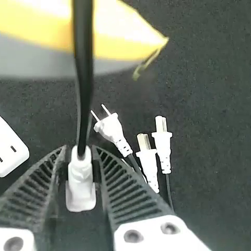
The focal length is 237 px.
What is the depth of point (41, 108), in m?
0.22
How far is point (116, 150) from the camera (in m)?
0.22
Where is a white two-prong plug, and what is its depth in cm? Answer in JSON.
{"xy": [79, 184], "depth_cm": 11.8}
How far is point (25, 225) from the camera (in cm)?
8.0
